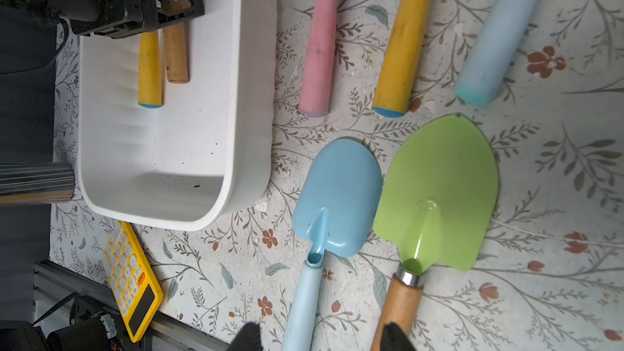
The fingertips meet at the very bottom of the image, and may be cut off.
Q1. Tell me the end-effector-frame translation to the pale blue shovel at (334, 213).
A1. Right by 0.7 centimeters; down by 3.7 centimeters; forward by 12.9 centimeters

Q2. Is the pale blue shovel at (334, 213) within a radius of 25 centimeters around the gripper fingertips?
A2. Yes

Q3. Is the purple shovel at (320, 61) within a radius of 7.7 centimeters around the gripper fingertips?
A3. No

